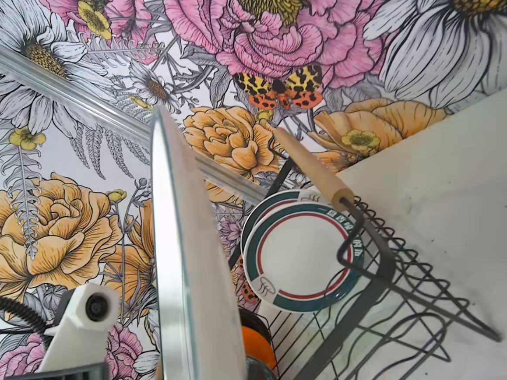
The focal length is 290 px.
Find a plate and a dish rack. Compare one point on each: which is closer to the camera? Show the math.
Plate: at (297, 277), depth ≈ 47.0 cm
Dish rack: at (391, 343), depth ≈ 35.8 cm
Compare the depths: 35.8 < 47.0
Closer: dish rack
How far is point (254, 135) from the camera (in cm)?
64.4
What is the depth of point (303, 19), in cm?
38.4
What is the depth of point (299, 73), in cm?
46.0
